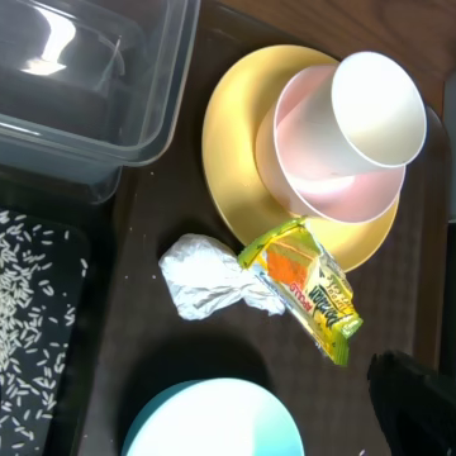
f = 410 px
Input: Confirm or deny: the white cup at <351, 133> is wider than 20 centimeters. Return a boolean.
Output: False
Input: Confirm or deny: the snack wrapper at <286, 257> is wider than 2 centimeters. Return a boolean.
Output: True
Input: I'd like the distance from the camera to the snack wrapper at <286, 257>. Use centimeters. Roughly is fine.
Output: 28 centimeters
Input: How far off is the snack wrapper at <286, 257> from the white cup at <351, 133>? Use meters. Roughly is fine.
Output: 0.09 meters
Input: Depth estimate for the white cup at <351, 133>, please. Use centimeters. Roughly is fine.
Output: 26 centimeters
